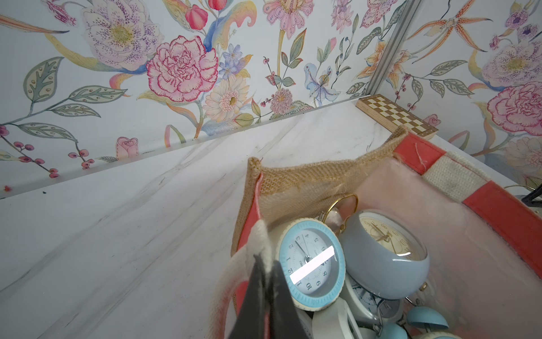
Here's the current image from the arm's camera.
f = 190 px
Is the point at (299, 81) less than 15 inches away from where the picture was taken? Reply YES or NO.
NO

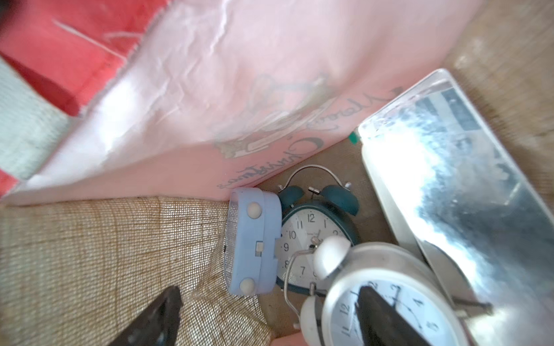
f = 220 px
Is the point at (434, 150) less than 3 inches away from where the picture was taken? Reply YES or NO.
NO

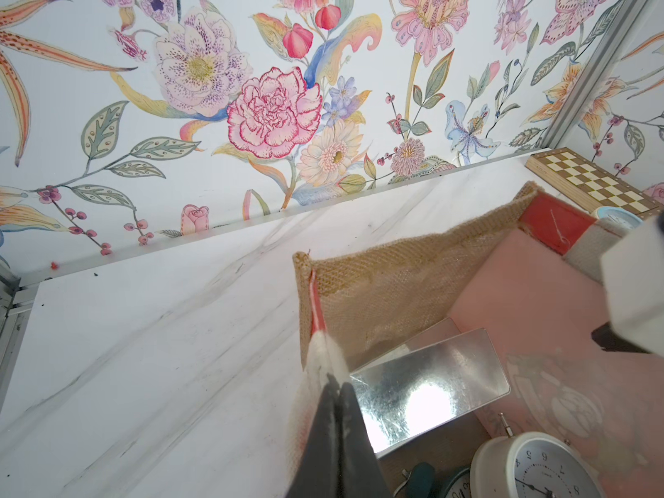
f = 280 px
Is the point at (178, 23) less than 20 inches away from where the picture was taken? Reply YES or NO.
YES

